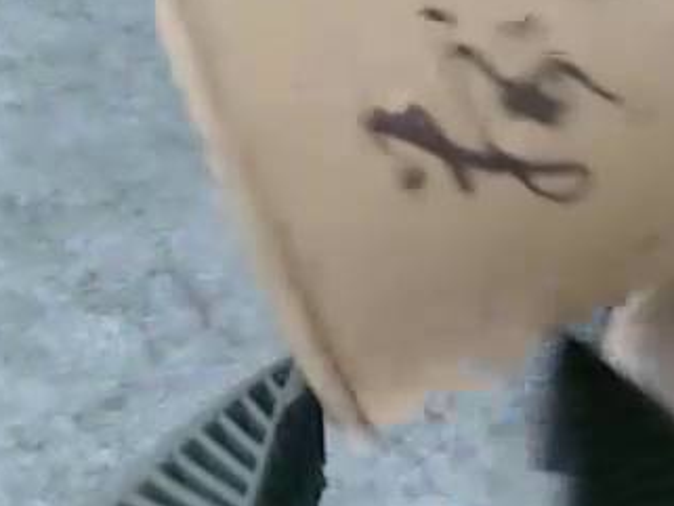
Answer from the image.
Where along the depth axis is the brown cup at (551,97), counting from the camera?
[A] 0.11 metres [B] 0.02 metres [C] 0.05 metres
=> A
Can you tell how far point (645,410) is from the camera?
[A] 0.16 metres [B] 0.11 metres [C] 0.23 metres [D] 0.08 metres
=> B
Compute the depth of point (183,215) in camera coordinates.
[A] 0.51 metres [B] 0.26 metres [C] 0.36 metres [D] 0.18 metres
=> D
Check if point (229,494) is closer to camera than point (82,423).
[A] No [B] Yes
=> B
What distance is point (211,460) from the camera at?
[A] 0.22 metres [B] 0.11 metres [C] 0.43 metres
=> B
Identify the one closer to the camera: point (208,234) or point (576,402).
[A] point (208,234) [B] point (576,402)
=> B
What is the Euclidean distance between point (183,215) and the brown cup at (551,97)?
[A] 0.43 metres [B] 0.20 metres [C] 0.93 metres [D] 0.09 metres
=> D
